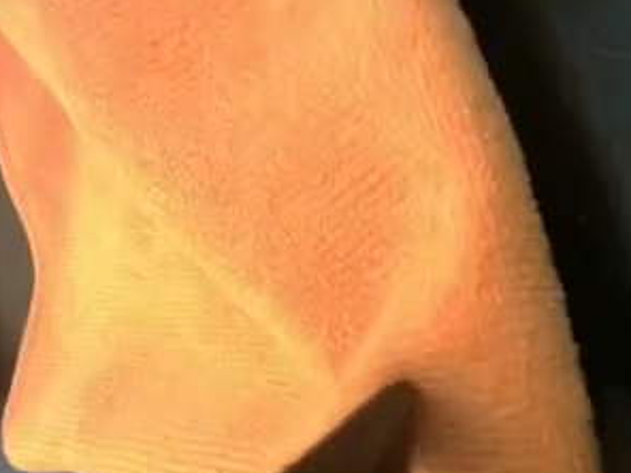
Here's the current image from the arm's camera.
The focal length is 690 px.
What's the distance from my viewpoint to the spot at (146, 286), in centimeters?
17.8 centimeters.
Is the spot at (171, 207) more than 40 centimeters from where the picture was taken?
No.
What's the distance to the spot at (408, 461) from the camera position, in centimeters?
9.1 centimeters.
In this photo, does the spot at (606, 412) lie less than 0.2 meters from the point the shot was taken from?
Yes.
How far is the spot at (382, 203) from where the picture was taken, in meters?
0.116 meters.
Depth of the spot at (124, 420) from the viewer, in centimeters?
17.8 centimeters.
